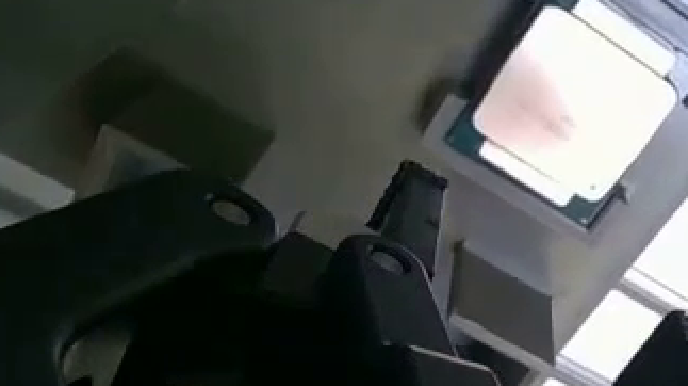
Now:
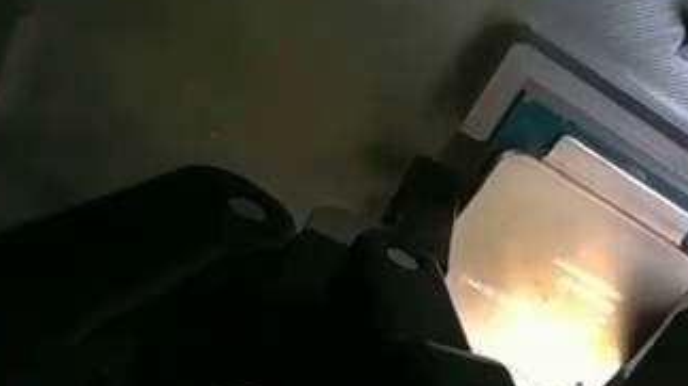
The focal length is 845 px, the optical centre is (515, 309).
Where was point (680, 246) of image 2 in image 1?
[665, 78]
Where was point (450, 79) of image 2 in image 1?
out of view
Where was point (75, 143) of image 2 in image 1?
[240, 7]
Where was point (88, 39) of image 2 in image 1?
out of view
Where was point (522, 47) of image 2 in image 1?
out of view
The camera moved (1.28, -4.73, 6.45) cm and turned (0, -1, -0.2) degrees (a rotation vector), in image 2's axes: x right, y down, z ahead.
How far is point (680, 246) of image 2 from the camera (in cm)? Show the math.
Match in image 1: (665, 78)
Lens distortion: small
Corrected for the turn = (665, 78) rotated by (0, 1, 0.2) degrees = (681, 78)
Disparity in y = 78 − 246 = -168 px
Pixels from centre = 78 − 309 = -231 px
Depth = (focal length × move down − pixels from centre × move ahead) / disparity = (845 × (-4.73) − (-231) × 6.45) / (-168) = (-3996.85 − (-1489.95)) / (-168) = -2506.9 / (-168) = 14.9 cm
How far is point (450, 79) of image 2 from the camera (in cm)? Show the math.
Match in image 1: out of view, so can't triangulate
Depth by eye ≈ 14.4 cm
